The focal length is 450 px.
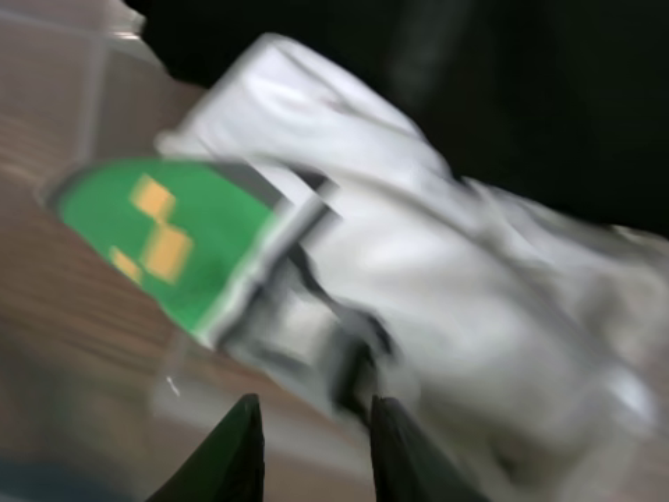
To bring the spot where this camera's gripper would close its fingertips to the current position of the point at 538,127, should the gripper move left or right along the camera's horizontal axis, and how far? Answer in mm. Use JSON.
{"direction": "right", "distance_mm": 59}

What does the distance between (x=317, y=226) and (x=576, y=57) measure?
0.081 metres

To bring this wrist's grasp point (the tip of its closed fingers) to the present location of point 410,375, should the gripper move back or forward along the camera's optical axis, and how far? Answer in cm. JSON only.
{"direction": "forward", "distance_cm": 3.2}

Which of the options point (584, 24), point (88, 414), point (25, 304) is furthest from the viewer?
point (88, 414)

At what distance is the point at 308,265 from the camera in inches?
4.79

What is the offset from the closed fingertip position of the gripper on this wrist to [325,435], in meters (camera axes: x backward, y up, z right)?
(-0.170, -0.074, -0.004)

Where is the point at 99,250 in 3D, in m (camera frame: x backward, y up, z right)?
(-0.127, 0.000, -0.067)

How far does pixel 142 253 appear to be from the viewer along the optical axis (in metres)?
0.124

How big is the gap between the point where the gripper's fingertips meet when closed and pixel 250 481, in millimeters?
23

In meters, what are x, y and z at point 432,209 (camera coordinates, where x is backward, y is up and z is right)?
(-0.132, 0.012, 0.029)

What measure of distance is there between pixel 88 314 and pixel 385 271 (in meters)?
0.189

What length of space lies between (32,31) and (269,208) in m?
0.149

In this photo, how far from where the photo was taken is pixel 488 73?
0.407 feet

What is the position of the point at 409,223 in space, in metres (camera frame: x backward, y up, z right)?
(-0.125, 0.007, 0.020)

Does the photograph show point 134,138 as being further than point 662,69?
Yes

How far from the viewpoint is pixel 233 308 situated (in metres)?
0.121

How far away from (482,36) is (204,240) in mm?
92

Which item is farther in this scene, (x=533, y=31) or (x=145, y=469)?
(x=145, y=469)

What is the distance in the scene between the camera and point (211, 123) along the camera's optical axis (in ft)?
0.429

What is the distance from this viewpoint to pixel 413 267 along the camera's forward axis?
123 mm

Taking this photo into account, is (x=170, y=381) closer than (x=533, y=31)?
No

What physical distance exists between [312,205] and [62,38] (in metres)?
0.146

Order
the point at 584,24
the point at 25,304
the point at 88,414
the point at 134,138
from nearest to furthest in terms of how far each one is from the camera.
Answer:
the point at 584,24 < the point at 134,138 < the point at 25,304 < the point at 88,414

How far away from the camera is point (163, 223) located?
4.81 inches

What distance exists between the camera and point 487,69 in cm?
12.4

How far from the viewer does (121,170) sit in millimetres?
126

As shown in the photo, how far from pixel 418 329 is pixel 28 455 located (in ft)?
0.982
